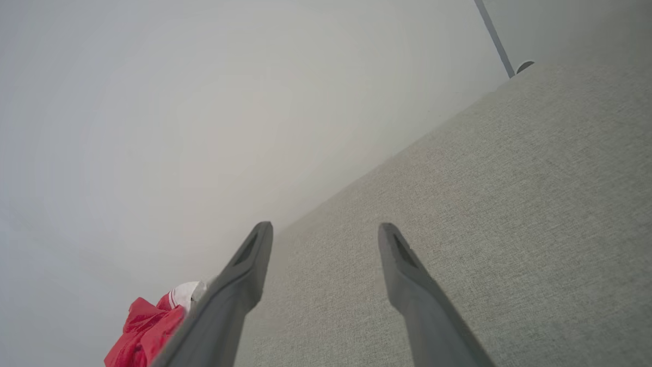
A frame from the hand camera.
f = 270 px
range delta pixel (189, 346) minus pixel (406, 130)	-53.7 centimetres
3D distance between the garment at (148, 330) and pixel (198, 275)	41.3 centimetres
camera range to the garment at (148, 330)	45.2 centimetres
